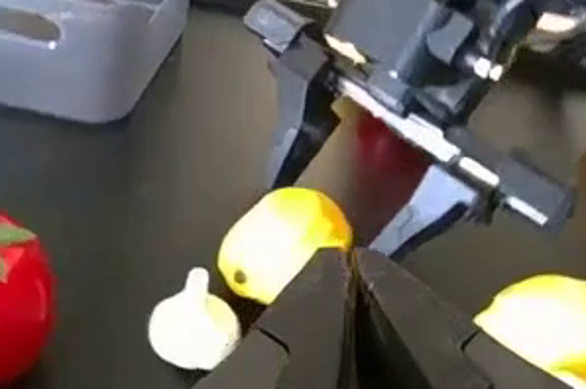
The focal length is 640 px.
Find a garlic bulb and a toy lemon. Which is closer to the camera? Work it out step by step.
Garlic bulb: at (193, 325), depth ≈ 25.2 cm
Toy lemon: at (293, 224), depth ≈ 27.9 cm
Comparison: 25.2 < 27.9
Closer: garlic bulb
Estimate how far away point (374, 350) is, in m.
0.08
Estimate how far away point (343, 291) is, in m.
0.09
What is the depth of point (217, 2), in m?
0.57
